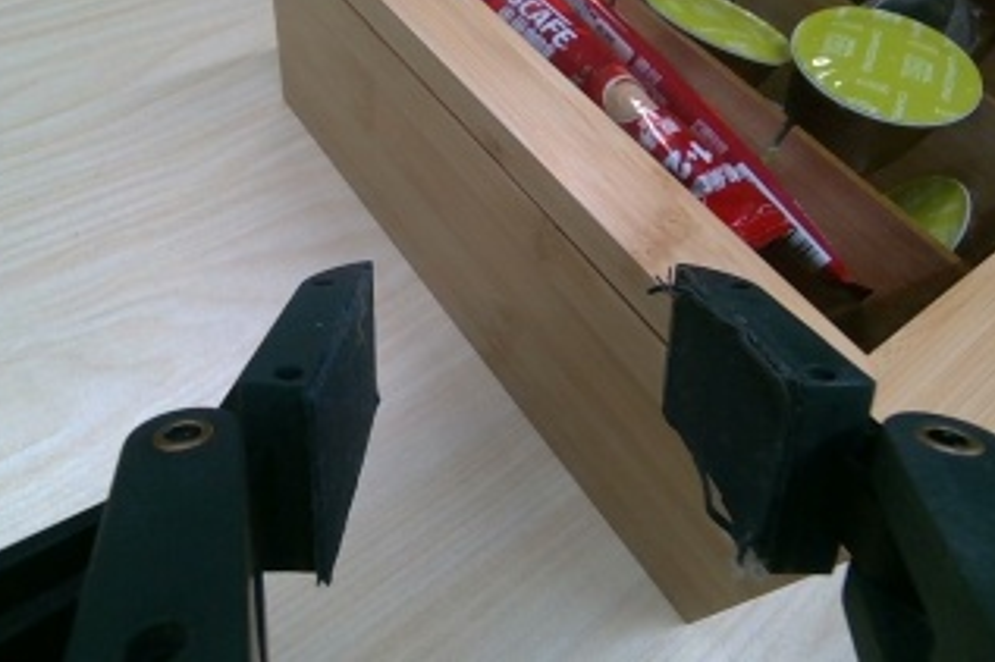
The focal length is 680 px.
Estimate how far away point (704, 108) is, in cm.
18.8
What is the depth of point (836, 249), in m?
0.173
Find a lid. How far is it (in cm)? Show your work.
Pixel: (889, 70)
Opposite edges: (792, 35), (980, 97)
Size in the image = sqrt((980 - 792)**2 + (97 - 35)**2) = 198 px
True size ~ 5.3 cm
Depth = focal length * true size / size in the image = 680 * 5.3 / 198 = 18.2 cm
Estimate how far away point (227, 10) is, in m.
0.300
